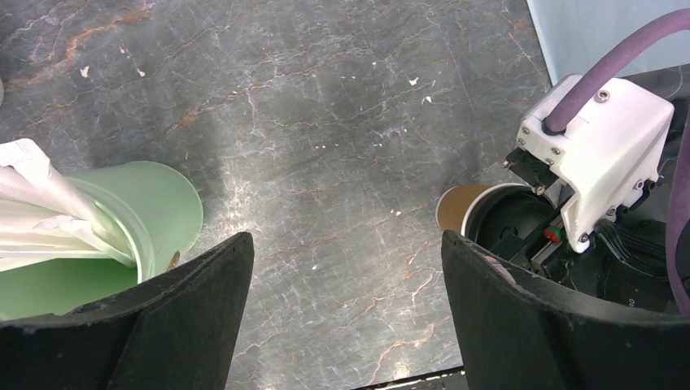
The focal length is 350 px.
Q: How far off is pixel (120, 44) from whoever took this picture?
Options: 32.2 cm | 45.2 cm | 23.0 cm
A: 32.2 cm
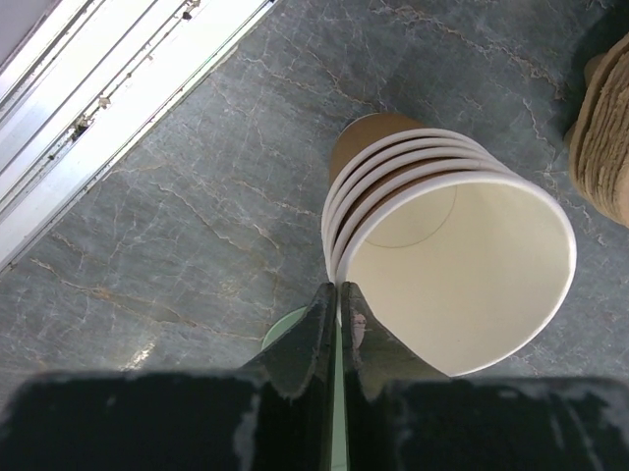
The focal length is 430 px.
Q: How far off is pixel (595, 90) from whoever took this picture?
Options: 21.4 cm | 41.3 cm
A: 21.4 cm
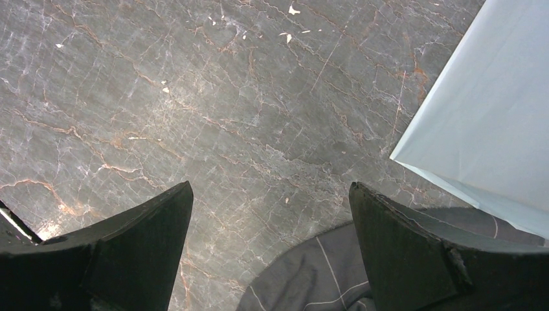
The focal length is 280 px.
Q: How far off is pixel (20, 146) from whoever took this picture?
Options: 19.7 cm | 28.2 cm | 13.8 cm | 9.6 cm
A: 28.2 cm
